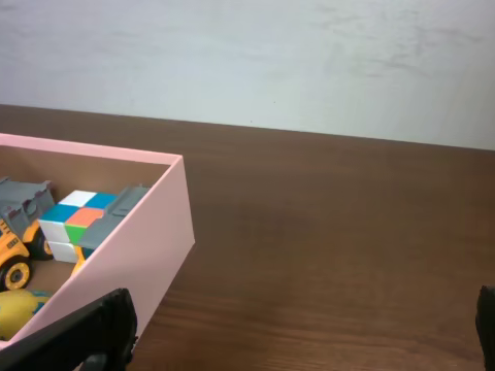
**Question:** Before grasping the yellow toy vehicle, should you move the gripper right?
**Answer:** no

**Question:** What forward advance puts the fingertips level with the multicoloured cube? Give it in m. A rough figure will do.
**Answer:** 0.19 m.

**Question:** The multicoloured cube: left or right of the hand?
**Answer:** I'm going with left.

